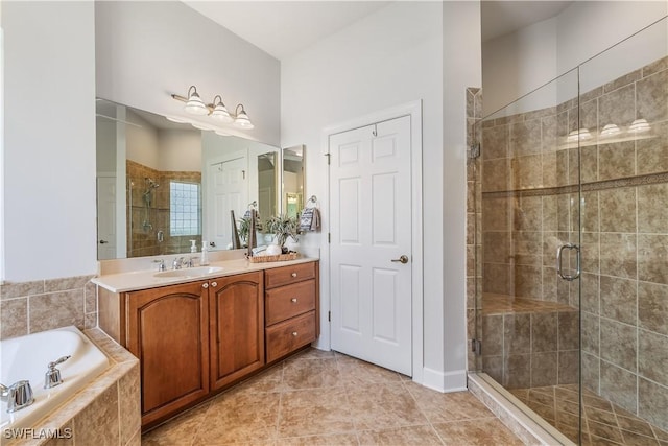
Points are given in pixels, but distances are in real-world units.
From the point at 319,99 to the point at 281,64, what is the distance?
30.1 inches

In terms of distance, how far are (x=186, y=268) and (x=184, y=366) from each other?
0.71 meters

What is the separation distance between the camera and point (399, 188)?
221 cm

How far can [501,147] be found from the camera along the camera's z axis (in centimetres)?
226

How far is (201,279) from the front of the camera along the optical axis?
179 centimetres

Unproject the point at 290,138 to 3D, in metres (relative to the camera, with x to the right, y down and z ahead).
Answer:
(-0.46, -0.90, 2.94)

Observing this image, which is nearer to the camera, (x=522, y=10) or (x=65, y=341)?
(x=65, y=341)

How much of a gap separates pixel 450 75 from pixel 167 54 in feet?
7.18

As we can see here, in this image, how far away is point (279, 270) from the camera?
2.30m

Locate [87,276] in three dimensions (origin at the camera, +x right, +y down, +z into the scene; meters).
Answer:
(-1.55, 0.33, 1.73)

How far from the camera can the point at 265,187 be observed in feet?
9.33

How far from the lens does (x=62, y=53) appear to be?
165 centimetres

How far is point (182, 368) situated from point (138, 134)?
65.6 inches

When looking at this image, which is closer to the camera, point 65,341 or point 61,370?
point 61,370

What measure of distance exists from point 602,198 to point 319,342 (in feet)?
8.29

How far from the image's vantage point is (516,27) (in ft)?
8.30

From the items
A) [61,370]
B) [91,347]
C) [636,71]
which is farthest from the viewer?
[636,71]

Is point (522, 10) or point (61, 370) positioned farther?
point (522, 10)

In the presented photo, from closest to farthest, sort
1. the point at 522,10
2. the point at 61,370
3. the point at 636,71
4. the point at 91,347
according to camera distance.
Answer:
the point at 61,370 → the point at 91,347 → the point at 636,71 → the point at 522,10

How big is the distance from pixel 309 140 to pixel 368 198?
3.07 feet

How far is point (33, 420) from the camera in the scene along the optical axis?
907 millimetres

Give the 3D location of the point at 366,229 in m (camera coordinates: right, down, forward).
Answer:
(0.29, 0.05, 2.40)

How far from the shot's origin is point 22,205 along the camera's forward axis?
60.3 inches
